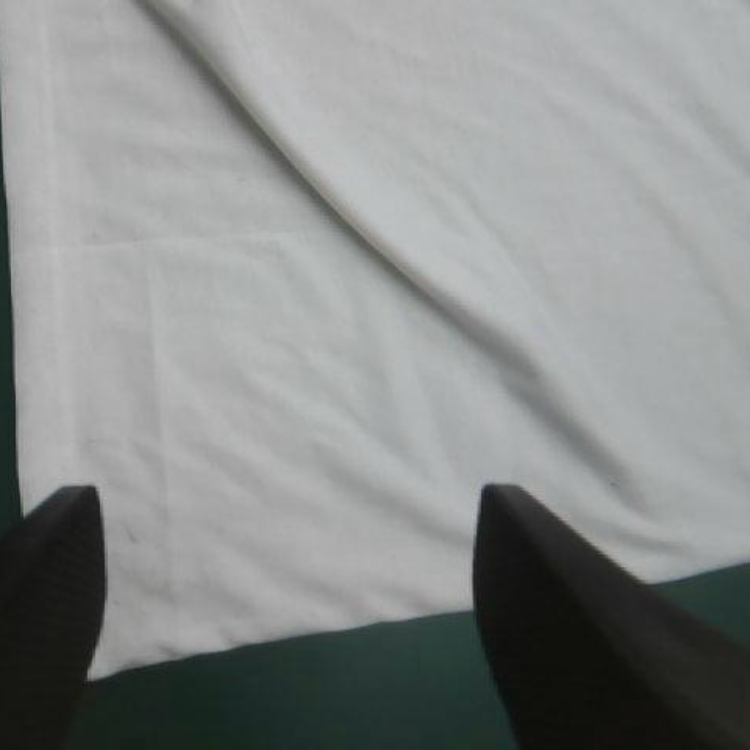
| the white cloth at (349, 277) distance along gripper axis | 0.21 meters |
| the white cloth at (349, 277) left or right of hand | Right |
